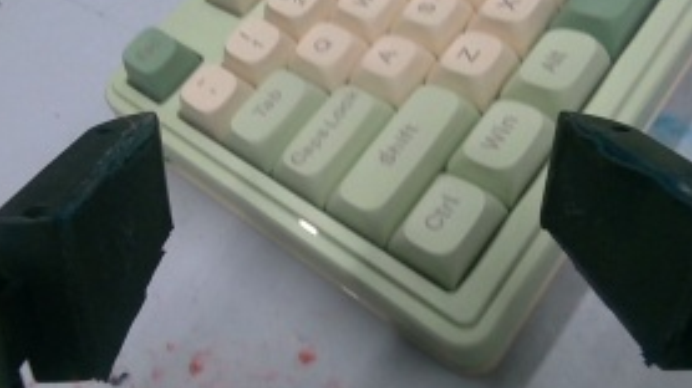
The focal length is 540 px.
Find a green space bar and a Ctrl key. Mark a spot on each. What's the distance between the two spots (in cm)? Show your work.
Green space bar: at (606, 11), depth ~ 13.0 cm
Ctrl key: at (454, 217), depth ~ 11.6 cm
Difference across the image ~ 6.3 cm
Depth difference = 13.0 - 11.6 = 1.4 cm
Total distance = sqrt(difference across the image**2 + depth difference**2) = sqrt(6.3**2 + 1.4**2) = 6.5 cm
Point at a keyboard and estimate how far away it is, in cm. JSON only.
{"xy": [414, 13], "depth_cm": 14.6}
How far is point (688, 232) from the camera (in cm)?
7.2
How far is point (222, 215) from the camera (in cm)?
17.2
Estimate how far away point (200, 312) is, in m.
0.157
